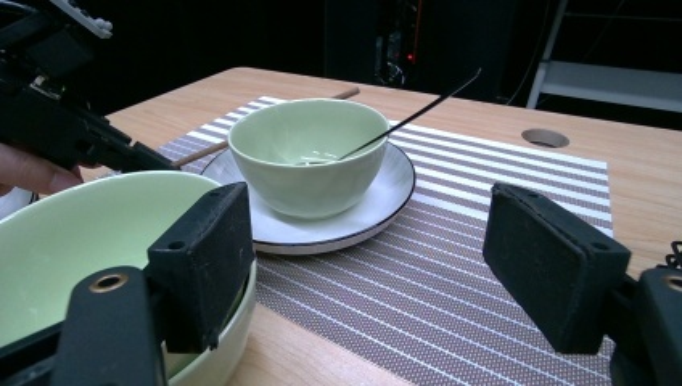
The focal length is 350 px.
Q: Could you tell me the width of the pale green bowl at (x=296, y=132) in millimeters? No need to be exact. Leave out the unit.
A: 99
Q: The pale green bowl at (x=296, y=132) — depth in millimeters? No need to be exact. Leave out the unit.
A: 319
